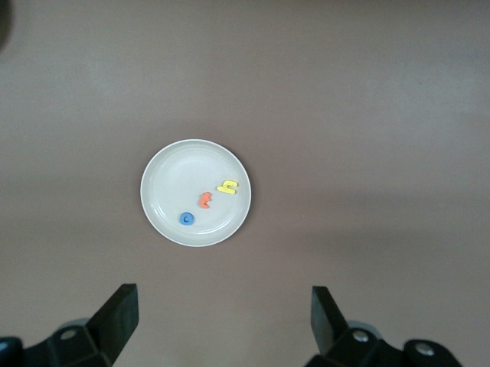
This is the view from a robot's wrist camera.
Question: Robot, is the plate seen at (196, 190) under 30 inches from your finger tips?
Answer: Yes.

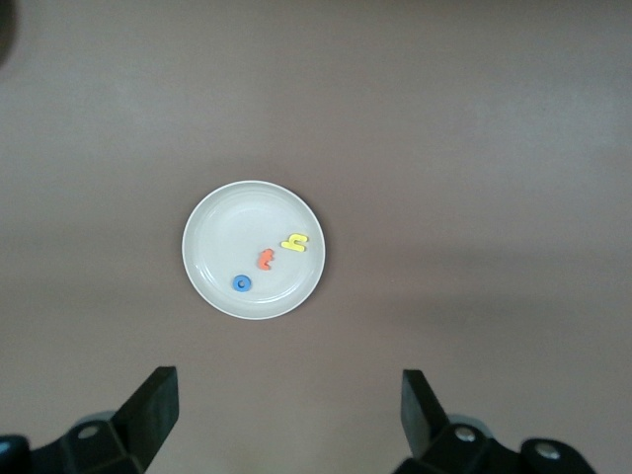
Question: Robot, is the plate seen at (253, 241) under 6 inches from your finger tips?
Answer: No.

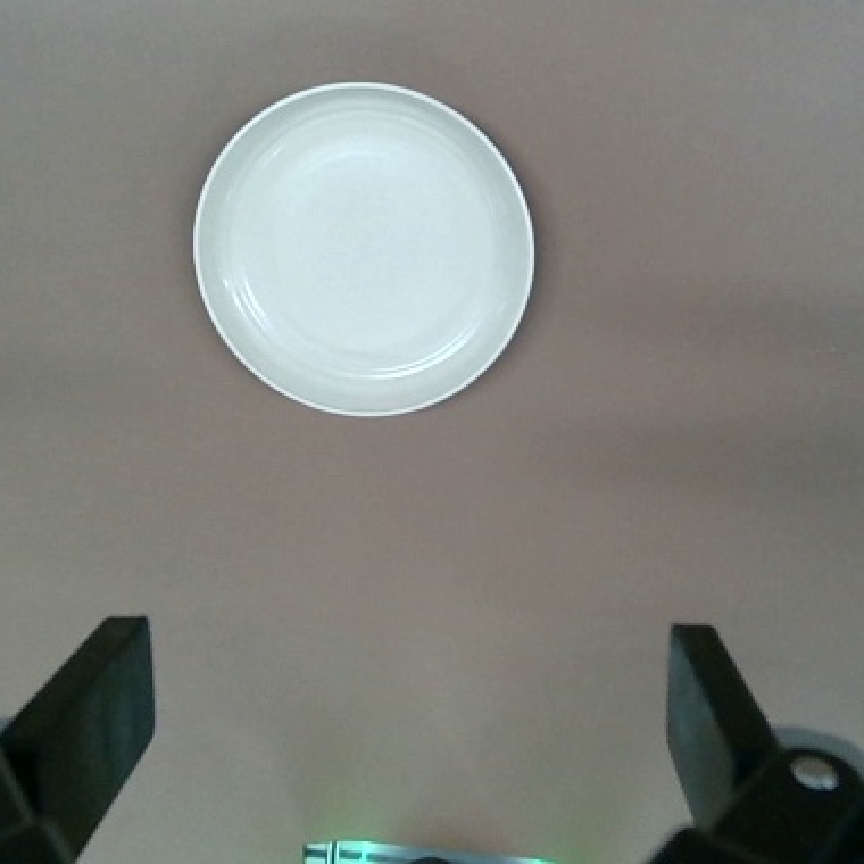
Question: Robot, is the plate seen at (362, 228) under 7 inches from your finger tips?
Answer: No.

